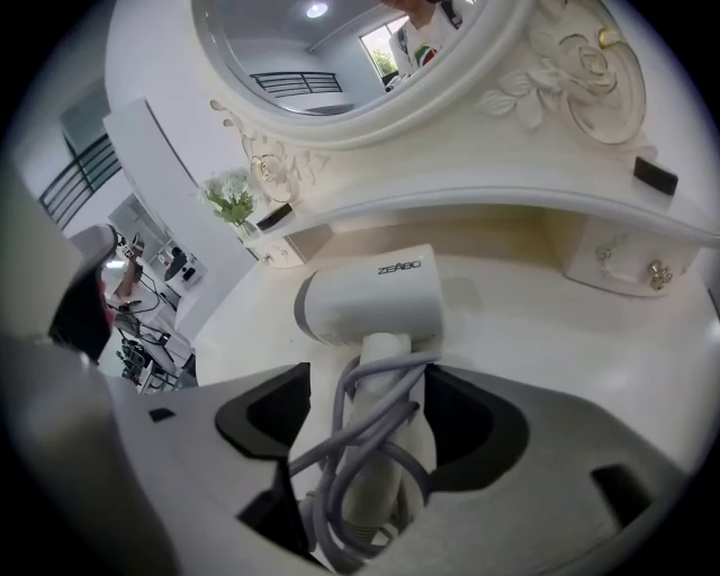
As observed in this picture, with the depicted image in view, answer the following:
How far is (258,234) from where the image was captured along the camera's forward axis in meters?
0.336

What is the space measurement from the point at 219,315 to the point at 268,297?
211 mm

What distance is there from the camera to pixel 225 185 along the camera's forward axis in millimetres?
301

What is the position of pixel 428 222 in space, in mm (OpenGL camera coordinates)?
(108, 99, -256)

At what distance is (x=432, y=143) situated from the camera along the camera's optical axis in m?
0.164

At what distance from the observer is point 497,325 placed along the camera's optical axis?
117mm

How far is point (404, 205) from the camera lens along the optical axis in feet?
0.443

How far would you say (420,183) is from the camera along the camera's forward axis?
0.455 feet

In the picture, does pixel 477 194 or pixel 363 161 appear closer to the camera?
pixel 477 194

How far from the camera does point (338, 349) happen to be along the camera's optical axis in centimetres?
16.7

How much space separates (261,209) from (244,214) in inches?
2.00

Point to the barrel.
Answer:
(371, 298)

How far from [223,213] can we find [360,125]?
1.369ft

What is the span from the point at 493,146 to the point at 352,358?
0.912 feet

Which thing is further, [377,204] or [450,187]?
[377,204]

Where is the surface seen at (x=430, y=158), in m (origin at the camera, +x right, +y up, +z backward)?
(0.088, 0.160, -0.179)

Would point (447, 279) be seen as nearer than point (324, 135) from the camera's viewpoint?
Yes

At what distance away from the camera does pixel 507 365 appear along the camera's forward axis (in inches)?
3.72

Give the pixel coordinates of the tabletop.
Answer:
(561,338)
